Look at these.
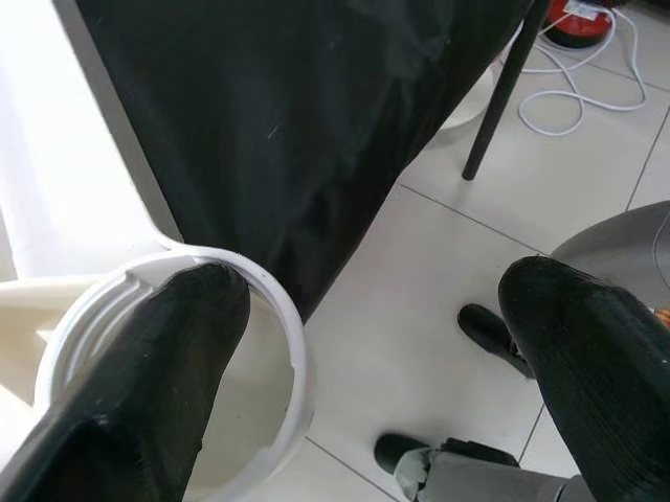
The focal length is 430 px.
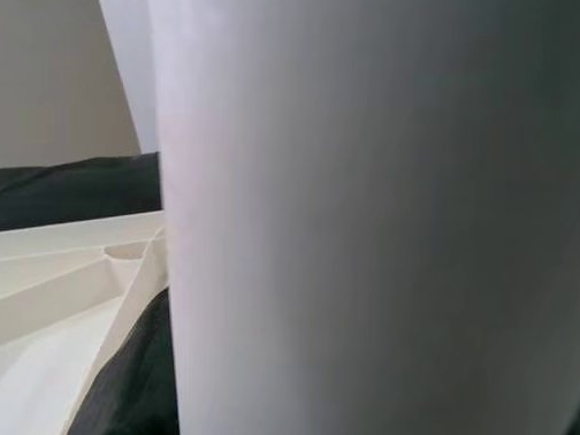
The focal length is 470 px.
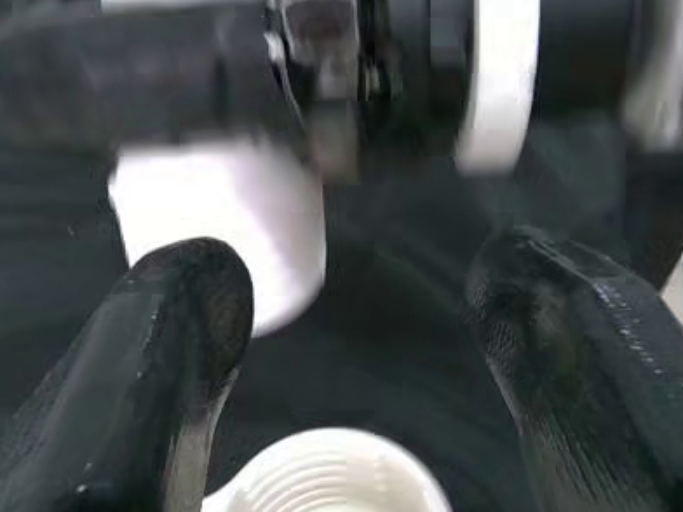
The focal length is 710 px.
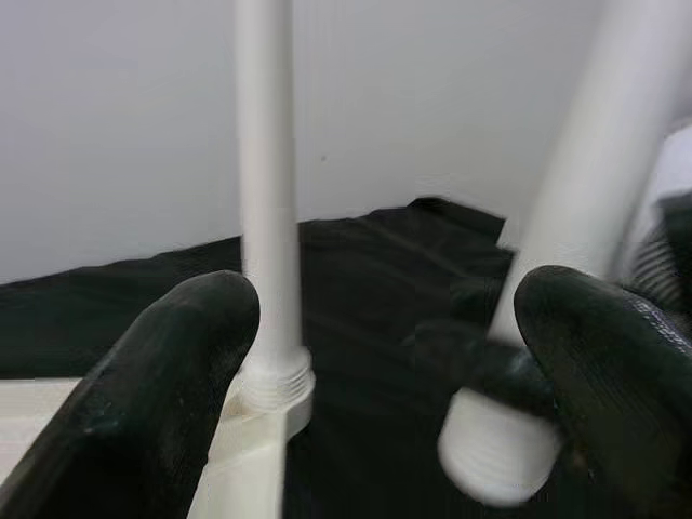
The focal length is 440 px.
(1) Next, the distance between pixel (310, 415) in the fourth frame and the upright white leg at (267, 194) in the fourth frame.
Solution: 18.1 cm
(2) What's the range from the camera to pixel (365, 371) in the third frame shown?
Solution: 25.0 cm
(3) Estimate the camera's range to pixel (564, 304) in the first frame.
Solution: 7.7 cm
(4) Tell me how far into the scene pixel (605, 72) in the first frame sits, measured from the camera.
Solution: 106.7 cm
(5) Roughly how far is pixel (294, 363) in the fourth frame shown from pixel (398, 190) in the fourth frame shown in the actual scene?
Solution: 53.2 cm
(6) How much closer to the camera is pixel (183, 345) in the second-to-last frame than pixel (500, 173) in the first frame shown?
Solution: 87.5 cm
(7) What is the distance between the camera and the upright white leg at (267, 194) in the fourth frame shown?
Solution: 27.9 cm
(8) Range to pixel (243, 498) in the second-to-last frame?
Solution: 20.8 cm
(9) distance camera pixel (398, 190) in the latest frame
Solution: 80.4 cm
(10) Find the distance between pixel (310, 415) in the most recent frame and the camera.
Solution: 34.6 cm
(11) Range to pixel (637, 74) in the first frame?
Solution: 103.4 cm
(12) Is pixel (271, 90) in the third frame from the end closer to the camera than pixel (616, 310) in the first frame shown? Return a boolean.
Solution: true
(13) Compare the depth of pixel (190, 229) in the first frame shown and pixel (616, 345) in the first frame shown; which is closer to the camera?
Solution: pixel (616, 345) in the first frame shown
